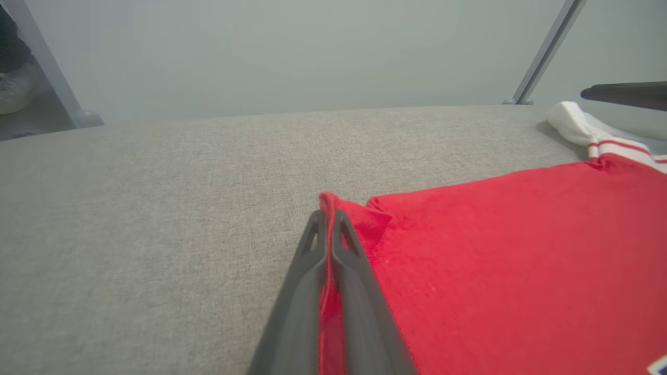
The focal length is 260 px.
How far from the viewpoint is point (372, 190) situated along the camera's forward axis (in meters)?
0.161

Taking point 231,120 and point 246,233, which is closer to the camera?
point 246,233

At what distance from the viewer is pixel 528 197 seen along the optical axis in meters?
0.156

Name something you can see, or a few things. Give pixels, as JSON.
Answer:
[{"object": "soft red hem", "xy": [334, 200]}]

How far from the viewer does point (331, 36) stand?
0.437 meters

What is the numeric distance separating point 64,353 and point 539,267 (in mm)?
199

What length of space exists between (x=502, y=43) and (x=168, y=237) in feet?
2.208

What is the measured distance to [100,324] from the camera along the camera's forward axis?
0.094 metres

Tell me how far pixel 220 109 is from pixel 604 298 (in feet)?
1.725

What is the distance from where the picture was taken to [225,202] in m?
0.145

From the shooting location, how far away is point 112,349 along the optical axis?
88mm

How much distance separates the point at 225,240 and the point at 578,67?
0.893 meters

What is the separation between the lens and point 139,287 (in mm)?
106

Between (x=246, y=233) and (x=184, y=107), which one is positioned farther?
(x=184, y=107)

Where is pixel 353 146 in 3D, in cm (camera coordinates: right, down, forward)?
(1.6, -2.8, 20.2)

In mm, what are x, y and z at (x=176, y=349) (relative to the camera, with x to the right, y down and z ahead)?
(-56, 60, 90)

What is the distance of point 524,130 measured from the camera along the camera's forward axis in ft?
0.815

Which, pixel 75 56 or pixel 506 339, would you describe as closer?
pixel 506 339
